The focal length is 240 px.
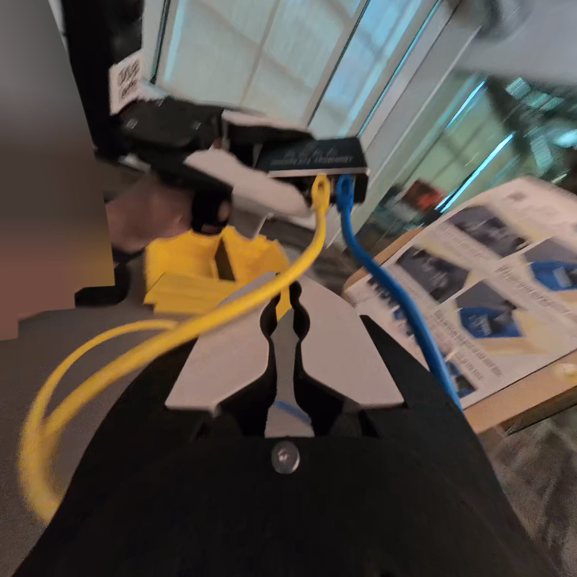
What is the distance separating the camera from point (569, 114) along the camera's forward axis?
2798 millimetres

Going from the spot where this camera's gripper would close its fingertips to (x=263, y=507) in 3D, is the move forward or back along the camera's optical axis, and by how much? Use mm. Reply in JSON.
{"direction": "back", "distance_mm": 102}

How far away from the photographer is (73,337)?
0.33 m

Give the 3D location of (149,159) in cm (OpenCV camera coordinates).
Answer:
(-9.1, -8.5, 15.8)

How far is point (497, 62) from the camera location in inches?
91.79

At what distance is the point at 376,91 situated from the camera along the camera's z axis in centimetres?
290.5

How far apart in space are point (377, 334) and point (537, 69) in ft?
11.50

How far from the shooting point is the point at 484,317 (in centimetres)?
38.5

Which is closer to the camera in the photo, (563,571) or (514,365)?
(514,365)

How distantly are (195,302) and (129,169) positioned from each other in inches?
105.37

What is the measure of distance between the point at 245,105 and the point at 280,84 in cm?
42.6

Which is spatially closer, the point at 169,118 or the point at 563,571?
the point at 169,118

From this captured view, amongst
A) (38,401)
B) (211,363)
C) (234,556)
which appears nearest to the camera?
(234,556)

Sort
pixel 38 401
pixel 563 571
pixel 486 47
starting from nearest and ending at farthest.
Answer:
1. pixel 38 401
2. pixel 563 571
3. pixel 486 47

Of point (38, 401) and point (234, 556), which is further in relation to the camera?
point (38, 401)

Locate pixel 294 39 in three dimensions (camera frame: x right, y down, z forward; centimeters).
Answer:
(6.1, -236.7, 229.8)

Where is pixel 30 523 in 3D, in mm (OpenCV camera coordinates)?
(-223, 203, 209)

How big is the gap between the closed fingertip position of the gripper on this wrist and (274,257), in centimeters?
49.8

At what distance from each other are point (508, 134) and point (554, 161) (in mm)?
857

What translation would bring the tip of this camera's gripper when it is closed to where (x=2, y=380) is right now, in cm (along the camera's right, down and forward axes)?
(-31.3, 10.8, 12.2)

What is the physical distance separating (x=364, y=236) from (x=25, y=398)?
4026 mm

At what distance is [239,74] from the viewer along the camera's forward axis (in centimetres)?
230.8

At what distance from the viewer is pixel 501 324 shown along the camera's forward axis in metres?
0.37

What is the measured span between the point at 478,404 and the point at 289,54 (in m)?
3.17

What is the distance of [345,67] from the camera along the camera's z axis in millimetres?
2613

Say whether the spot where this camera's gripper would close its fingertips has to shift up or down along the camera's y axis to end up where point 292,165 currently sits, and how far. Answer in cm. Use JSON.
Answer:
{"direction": "up", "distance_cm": 8.2}

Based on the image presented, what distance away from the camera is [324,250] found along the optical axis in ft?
11.59
